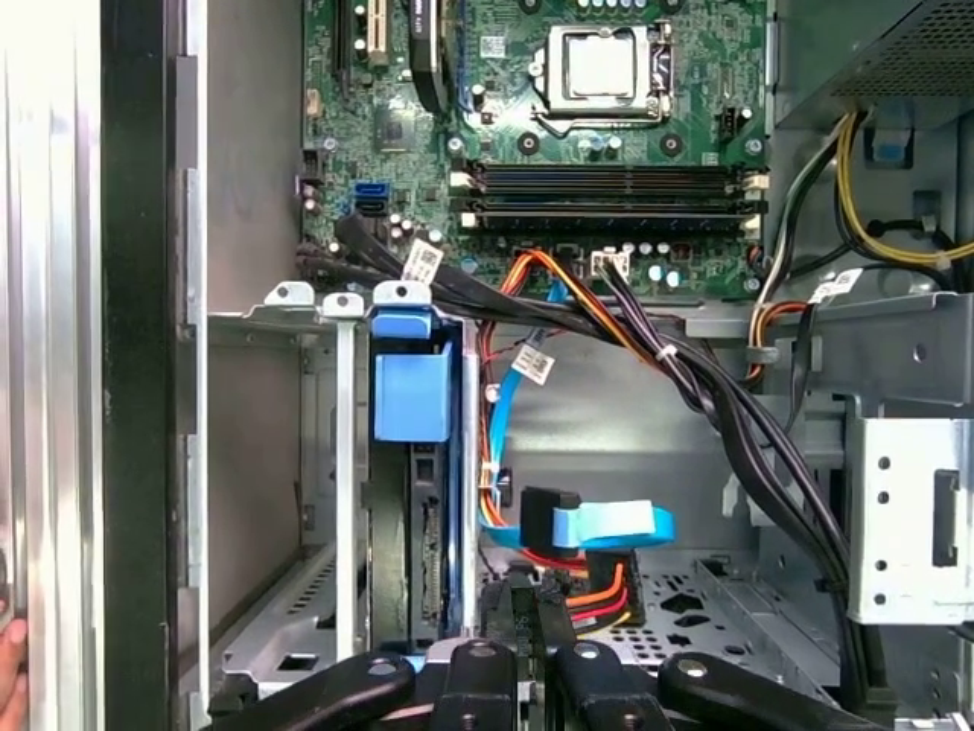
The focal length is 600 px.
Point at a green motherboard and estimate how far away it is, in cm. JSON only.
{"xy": [370, 133], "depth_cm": 32.0}
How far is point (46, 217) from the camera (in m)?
0.341
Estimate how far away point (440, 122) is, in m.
0.319
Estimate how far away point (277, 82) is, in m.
0.285
